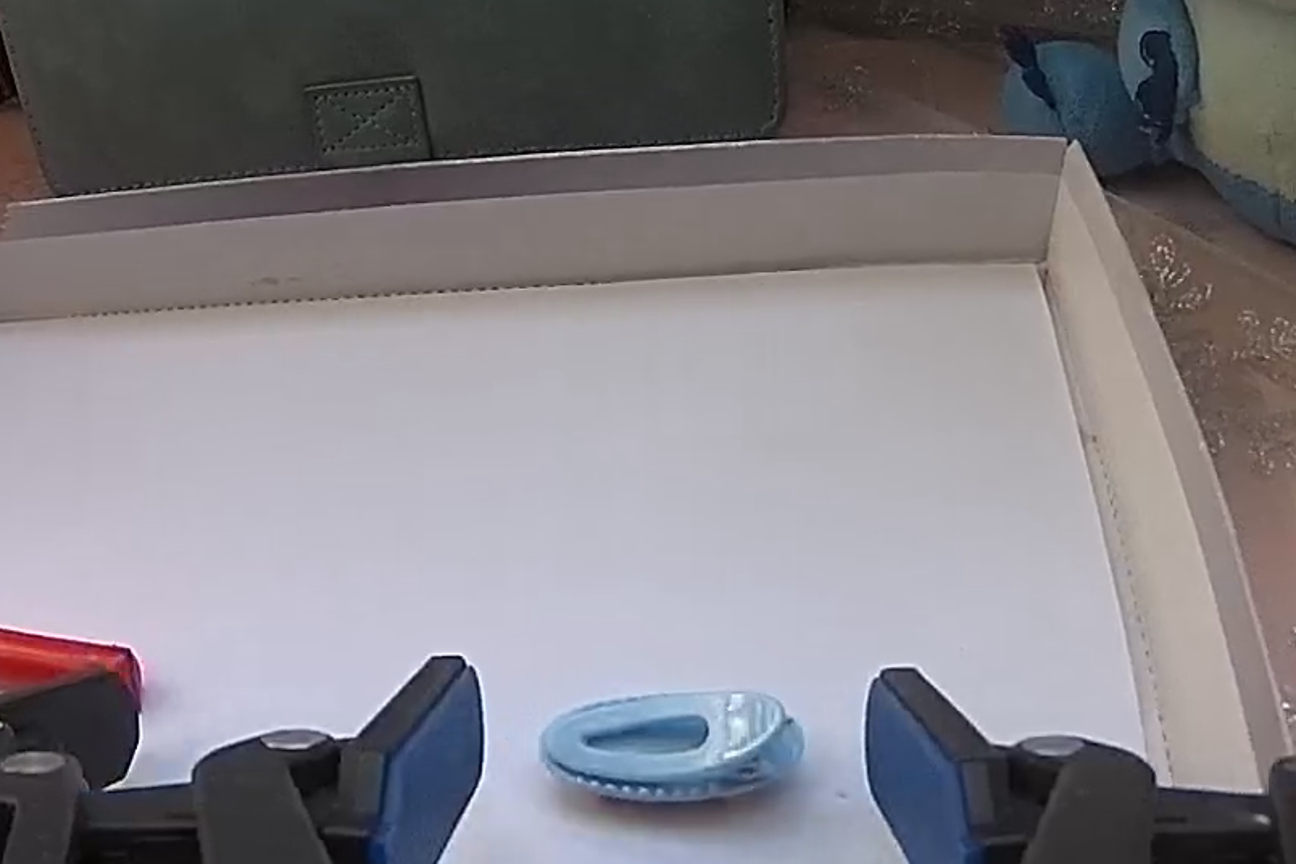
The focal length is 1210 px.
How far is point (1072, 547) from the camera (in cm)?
20.7
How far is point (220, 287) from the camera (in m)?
0.269
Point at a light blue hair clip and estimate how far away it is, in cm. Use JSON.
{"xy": [660, 748], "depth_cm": 17.7}
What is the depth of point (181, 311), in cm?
27.3
